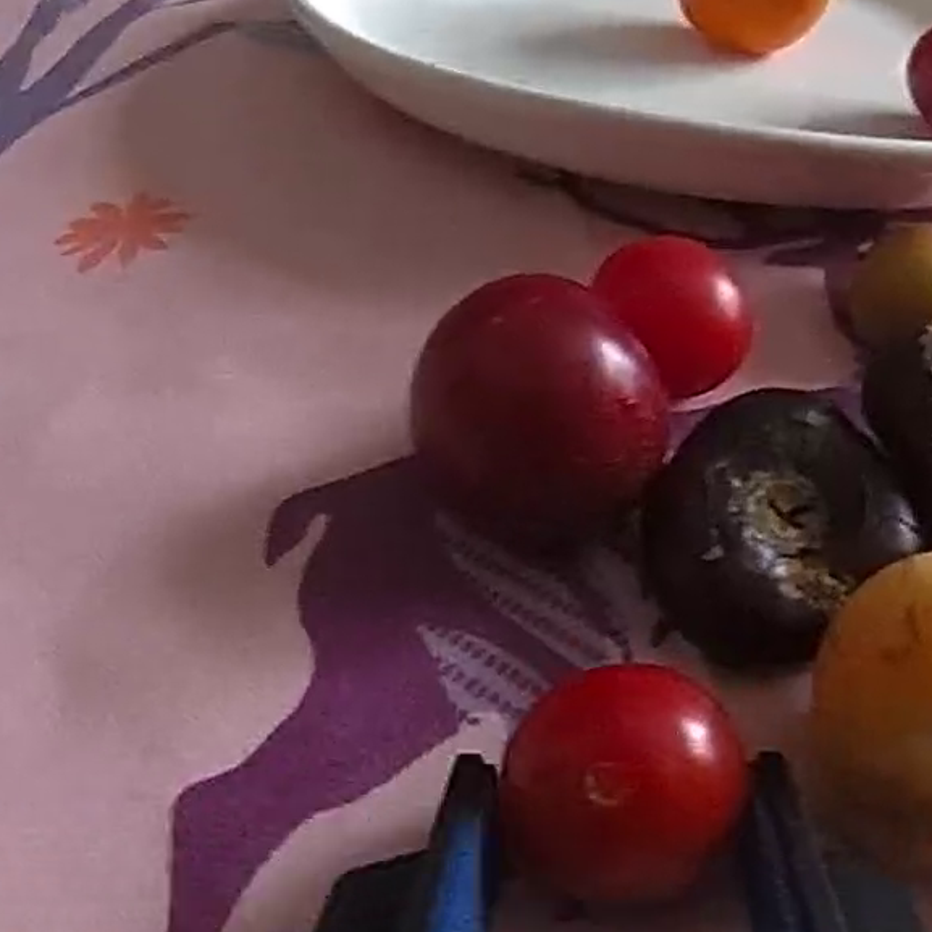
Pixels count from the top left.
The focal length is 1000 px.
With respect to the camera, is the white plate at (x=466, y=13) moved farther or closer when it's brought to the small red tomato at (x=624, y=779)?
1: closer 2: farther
1
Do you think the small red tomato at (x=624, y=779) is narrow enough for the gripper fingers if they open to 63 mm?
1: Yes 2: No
1
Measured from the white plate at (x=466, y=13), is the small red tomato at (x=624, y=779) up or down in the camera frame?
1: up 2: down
2
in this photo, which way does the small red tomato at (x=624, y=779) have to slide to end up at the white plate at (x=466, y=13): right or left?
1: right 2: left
2
